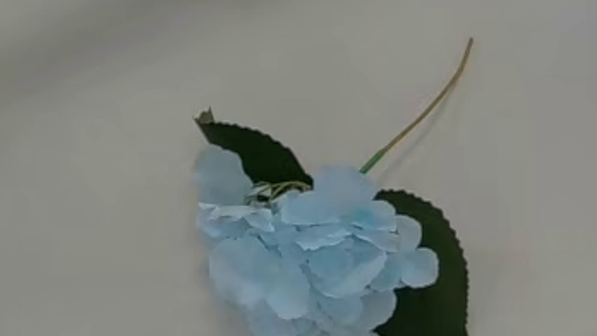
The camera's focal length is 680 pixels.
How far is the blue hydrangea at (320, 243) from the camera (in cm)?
39.6
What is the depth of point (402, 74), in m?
0.534
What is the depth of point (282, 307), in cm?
38.2
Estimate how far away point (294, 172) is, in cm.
42.5
